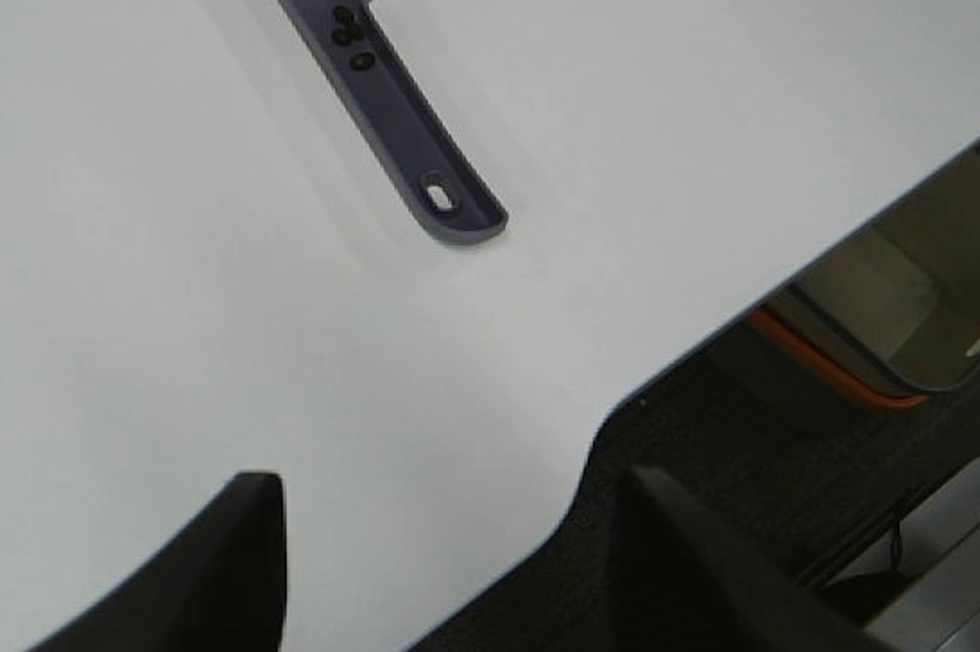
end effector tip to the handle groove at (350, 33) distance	33 cm
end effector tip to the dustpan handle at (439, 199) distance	27 cm
